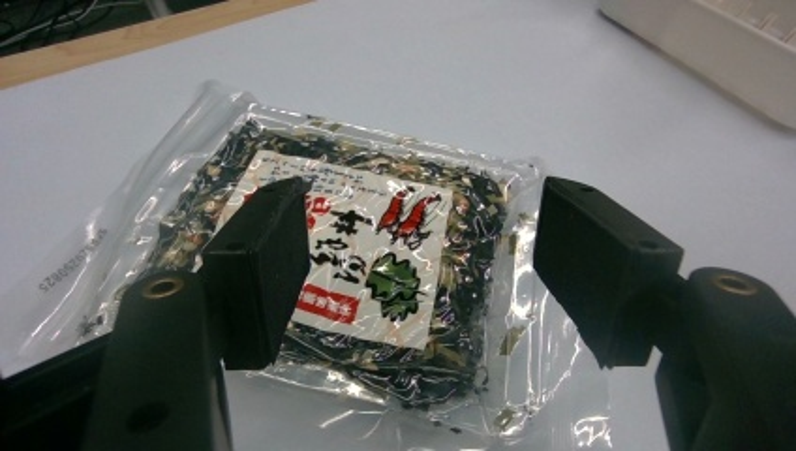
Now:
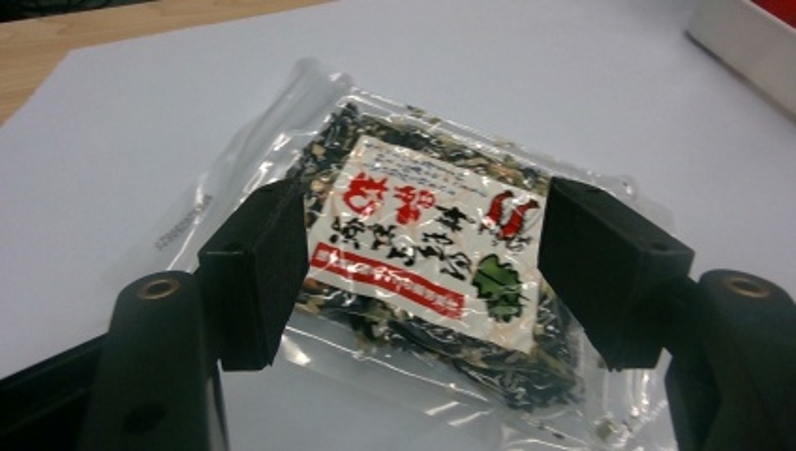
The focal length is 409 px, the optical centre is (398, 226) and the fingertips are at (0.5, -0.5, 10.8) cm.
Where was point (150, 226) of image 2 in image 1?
[31, 269]
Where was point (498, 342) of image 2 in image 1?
[392, 342]
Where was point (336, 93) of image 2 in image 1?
[236, 111]
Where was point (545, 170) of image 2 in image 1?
[449, 161]
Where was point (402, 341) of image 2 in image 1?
[293, 353]
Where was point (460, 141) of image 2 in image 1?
[361, 144]
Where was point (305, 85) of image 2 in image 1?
[204, 108]
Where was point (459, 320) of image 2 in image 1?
[351, 324]
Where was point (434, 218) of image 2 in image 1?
[329, 224]
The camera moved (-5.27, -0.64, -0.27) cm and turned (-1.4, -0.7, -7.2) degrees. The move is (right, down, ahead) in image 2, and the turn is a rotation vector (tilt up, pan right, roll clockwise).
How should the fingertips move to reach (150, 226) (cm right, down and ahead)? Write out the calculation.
Same point in image 1: (31, 269)
Lens distortion: small
With the camera's turn undone = (31, 269) rotated by (1.4, 0.7, 7.2) degrees = (38, 213)
Parallax in x = 38 − 150 = -112 px
Pixels from centre = 38 − 398 = -360 px
Depth = (focal length × move right − pixels from centre × move ahead) / parallax = (409 × (-5.27) − (-360) × (-0.27)) / (-112) = (-2155.43 − 97.2) / (-112) = -2252.63 / (-112) = 20.1 cm
Right of the camera = (x − centre x) × depth / focal length = (150 − 398) × 20.1 / 409 = -12.2 cm
Down from the camera = (y − centre y) × depth / focal length = (226 − 226) × 20.1 / 409 = 0.0 cm
From the fingertips = (right, down, depth) − fingertips = (-12.2, 0.0, 20.1) − (0.5, -0.5, 10.8) = (-12.7, 0.5, 9.3) cm
Would the fingertips close on that exact spot? no
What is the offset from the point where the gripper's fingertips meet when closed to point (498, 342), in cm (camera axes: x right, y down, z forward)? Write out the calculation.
Same point in image 1: (392, 342)
Lens distortion: small
With the camera's turn undone = (392, 342) rotated by (1.4, 0.7, 7.2) degrees = (383, 330)
Parallax in x = 383 − 498 = -115 px
Pixels from centre = 383 − 398 = -15 px
Depth = (focal length × move right − pixels from centre × move ahead) / parallax = (409 × (-5.27) − (-15) × (-0.27)) / (-115) = (-2155.43 − 4.05) / (-115) = -2159.48 / (-115) = 18.8 cm
Right of the camera = (x − centre x) × depth / focal length = (498 − 398) × 18.8 / 409 = 4.6 cm
Down from the camera = (y − centre y) × depth / focal length = (342 − 226) × 18.8 / 409 = 5.3 cm
From the fingertips = (right, down, depth) − fingertips = (4.6, 5.3, 18.8) − (0.5, -0.5, 10.8) = (4.1, 5.8, 8.0) cm
Would the fingertips close on that exact spot? no
